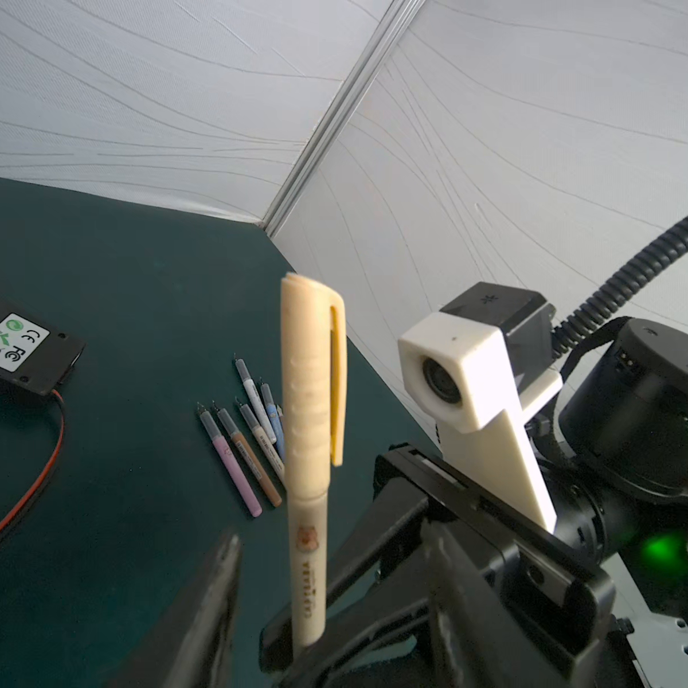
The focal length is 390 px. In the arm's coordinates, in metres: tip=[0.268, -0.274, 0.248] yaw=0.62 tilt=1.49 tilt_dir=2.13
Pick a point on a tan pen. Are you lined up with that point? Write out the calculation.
Tan pen: pixel (307, 536)
Going straight down, the gripper lands at: (325, 555)
Error right in the image ~ -0.006 m
Error up in the image ~ 0.002 m
Image right, in the arm's axes = (cos(yaw), sin(yaw)) = (cos(0.62), sin(0.62)) = (0.814, 0.581)
Image up, in the arm's axes = (-sin(yaw), cos(yaw)) = (-0.581, 0.814)
Move = error right * image right + error up * image up = -0.006 * (0.814, 0.581) + 0.002 * (-0.581, 0.814) = (-0.006, -0.002) m
Target = tip + move = (0.268, -0.274) + (-0.006, -0.002) = (0.262, -0.276) m
Distance to move = sqrt((-0.006)**2 + (-0.002)**2) = 0.006 m
Lined up (within 0.02 m)? 0.006 < 0.02, so yes
